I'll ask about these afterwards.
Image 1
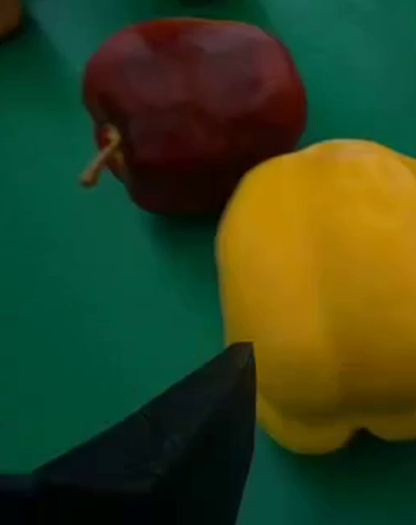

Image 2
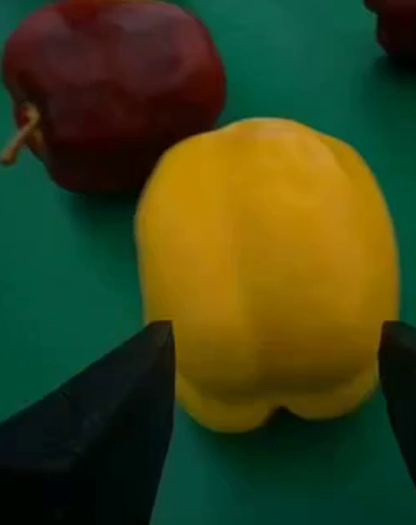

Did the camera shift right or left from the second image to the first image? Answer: left
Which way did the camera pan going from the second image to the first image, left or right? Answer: left
